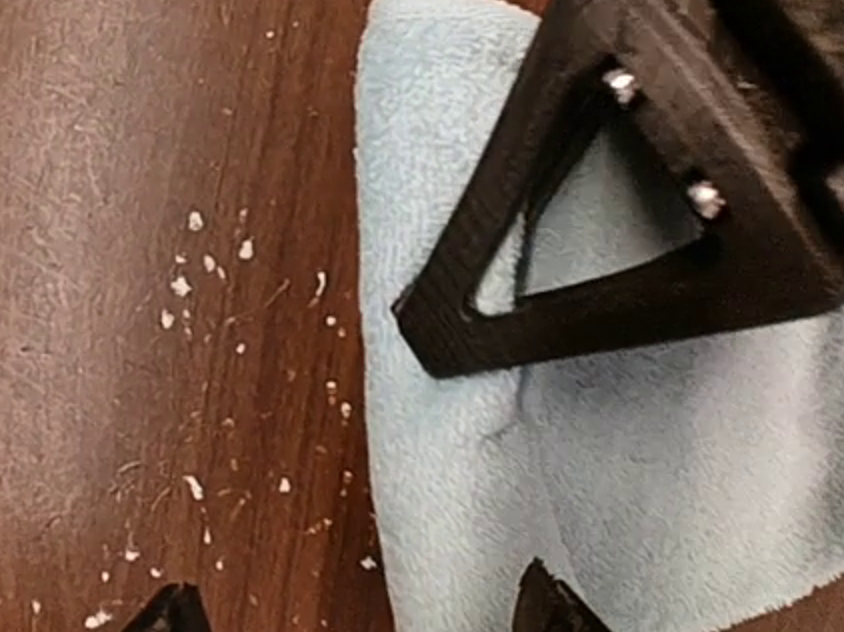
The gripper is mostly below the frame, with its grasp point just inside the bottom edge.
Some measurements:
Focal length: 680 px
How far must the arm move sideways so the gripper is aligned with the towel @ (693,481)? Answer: right 8.3 cm
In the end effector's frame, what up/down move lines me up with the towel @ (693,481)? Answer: down 2.4 cm
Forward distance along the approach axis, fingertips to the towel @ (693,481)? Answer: around 5.2 cm
